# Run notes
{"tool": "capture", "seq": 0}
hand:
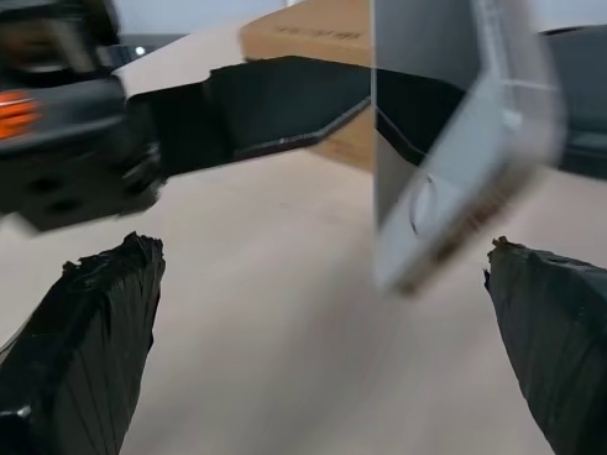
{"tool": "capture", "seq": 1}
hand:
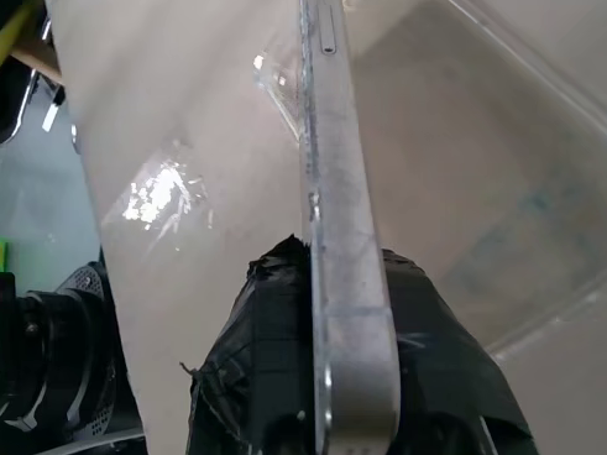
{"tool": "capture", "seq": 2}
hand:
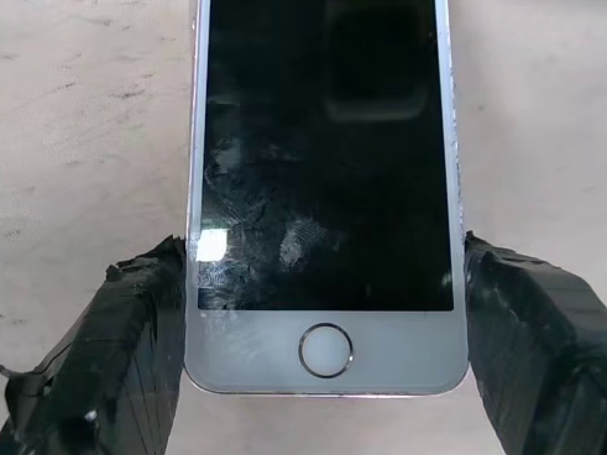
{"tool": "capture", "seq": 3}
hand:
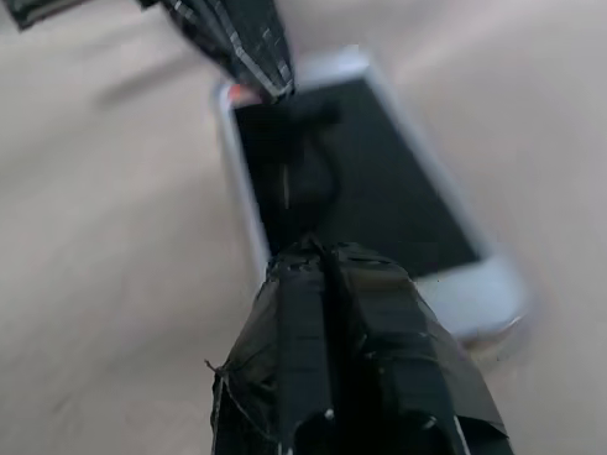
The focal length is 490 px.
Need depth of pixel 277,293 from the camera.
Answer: About 7.4 centimeters
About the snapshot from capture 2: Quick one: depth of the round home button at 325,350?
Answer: About 9.4 centimeters
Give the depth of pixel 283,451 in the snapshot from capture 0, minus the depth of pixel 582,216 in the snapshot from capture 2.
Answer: 6.9 centimeters
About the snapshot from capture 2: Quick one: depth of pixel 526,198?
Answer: About 11.6 centimeters
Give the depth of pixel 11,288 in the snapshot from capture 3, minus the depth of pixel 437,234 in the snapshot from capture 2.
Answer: 3.9 centimeters
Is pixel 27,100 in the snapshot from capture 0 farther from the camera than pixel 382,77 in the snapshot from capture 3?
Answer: No
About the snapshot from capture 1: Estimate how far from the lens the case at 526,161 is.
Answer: About 11.5 centimeters
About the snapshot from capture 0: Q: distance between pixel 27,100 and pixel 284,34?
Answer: About 27.8 centimeters
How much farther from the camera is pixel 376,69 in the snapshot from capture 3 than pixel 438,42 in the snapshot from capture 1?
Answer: 4.1 centimeters
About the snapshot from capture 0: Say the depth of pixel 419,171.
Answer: About 10.2 centimeters
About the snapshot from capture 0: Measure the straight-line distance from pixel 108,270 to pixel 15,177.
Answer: About 2.2 centimeters
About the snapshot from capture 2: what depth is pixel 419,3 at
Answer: About 10.3 centimeters
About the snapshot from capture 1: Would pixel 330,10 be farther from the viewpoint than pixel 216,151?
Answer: No
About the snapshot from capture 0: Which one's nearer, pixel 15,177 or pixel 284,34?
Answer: Pixel 15,177
